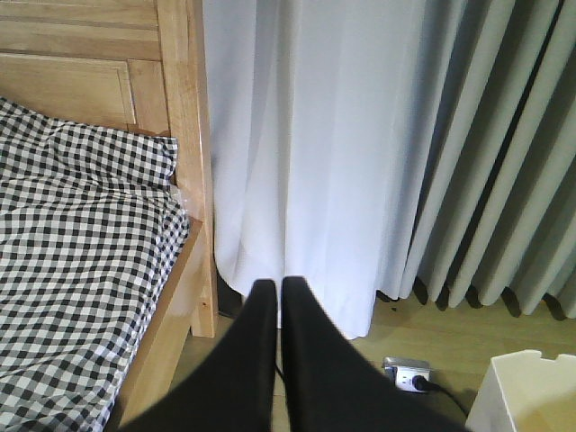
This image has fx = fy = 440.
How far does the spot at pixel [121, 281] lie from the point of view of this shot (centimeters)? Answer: Somewhere near 66.6 cm.
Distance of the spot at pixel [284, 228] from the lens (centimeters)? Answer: It's 101.2 cm away.
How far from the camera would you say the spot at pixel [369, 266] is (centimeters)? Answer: It's roughly 107.9 cm from the lens.
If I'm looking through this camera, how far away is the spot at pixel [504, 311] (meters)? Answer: Close to 1.356 m.
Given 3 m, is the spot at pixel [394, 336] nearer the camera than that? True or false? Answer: True
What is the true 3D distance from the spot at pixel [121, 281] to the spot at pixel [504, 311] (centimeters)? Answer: Around 116.9 cm, point to point.
